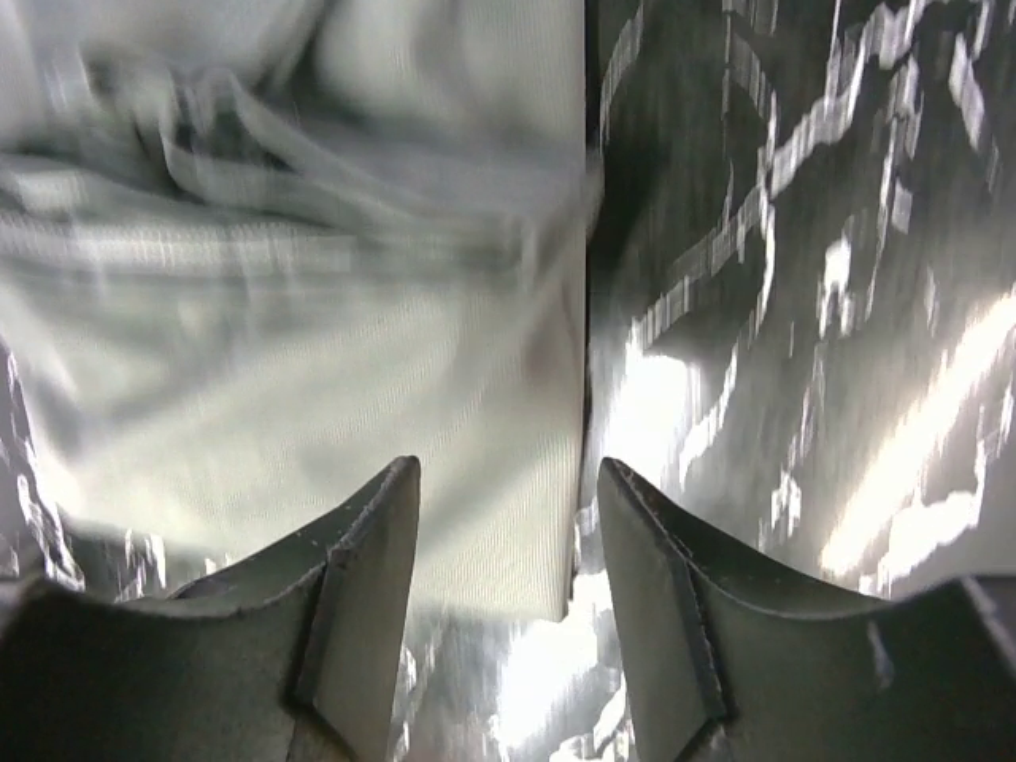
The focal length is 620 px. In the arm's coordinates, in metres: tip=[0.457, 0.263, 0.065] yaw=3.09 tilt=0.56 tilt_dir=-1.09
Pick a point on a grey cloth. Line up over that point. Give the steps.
Grey cloth: pixel (265, 297)
Where the gripper would land: (554, 394)
Offset right in the picture ≈ -0.087 m
Offset up in the picture ≈ 0.029 m
Picture right, in the arm's axes = (cos(yaw), sin(yaw)) = (cos(3.09), sin(3.09)) = (-0.999, 0.052)
Picture up, in the arm's axes = (-sin(yaw), cos(yaw)) = (-0.052, -0.999)
Move = offset right × picture right + offset up × picture up = -0.087 × (-0.999, 0.052) + 0.029 × (-0.052, -0.999) = (0.085, -0.033) m
Goal = tip + move = (0.457, 0.263) + (0.085, -0.033) = (0.542, 0.230) m
Distance to move = √(0.085² + (-0.033)²) = 0.091 m
Lined up already (within 0.02 m)? 0.091 ≥ 0.02, so no
